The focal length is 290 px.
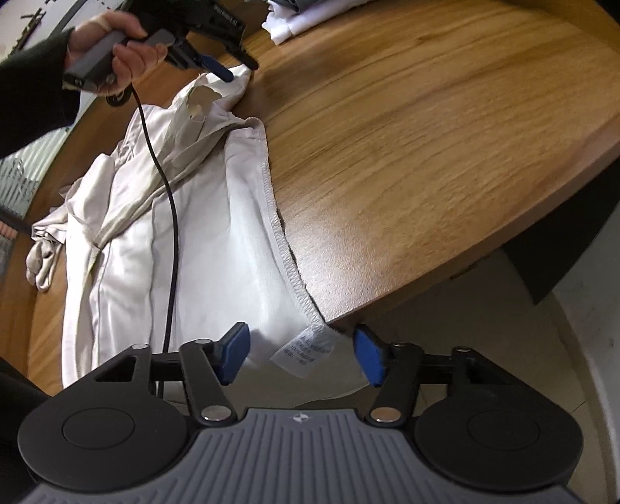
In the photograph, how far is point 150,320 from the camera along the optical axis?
0.713 feet

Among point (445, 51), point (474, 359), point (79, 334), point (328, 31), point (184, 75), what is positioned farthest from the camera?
point (184, 75)

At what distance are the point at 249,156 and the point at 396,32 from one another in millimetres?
231

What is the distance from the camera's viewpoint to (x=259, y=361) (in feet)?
0.53

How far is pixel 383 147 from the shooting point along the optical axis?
0.598 feet

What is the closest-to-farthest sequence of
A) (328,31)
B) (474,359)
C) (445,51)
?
(474,359)
(445,51)
(328,31)

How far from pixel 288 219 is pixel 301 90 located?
16.3 centimetres

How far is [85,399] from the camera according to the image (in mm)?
49

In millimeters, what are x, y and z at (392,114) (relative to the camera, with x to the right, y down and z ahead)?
(70, -112, 190)

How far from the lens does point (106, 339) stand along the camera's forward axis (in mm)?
242

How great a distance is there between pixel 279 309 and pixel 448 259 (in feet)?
0.32

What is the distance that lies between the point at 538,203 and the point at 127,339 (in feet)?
1.08

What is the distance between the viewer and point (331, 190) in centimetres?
18.9

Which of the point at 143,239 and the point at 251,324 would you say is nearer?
the point at 251,324

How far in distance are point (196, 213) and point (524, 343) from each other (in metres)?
0.91

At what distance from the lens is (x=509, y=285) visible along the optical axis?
0.73 meters

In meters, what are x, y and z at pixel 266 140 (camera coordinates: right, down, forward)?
(-0.032, -0.114, 0.250)

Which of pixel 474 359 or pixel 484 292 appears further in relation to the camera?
pixel 484 292

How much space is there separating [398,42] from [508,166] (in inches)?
8.01

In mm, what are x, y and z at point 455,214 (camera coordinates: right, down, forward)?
(85, -26, 141)

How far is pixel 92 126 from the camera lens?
0.50 metres

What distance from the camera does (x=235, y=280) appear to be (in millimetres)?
192

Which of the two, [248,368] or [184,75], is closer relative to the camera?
[248,368]
